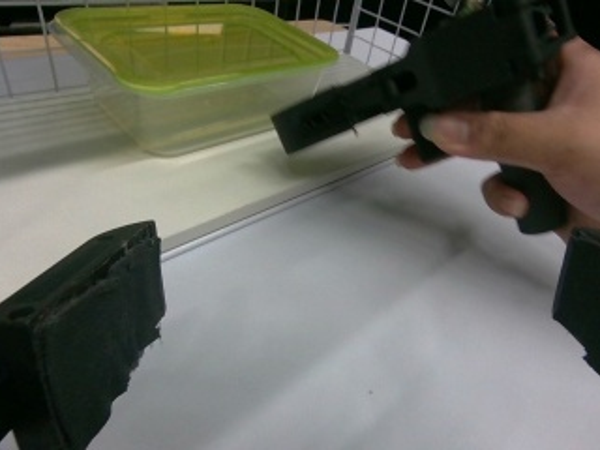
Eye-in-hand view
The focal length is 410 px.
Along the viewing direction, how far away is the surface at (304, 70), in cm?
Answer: 25.3 centimetres.
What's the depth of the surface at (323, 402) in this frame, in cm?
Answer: 16.1 centimetres.
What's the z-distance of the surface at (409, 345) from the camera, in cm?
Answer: 18.8 centimetres.
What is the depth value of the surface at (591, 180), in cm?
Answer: 16.1 centimetres.
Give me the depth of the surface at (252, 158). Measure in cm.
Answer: 25.6 centimetres.
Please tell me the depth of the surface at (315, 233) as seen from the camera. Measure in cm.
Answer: 23.6 centimetres.
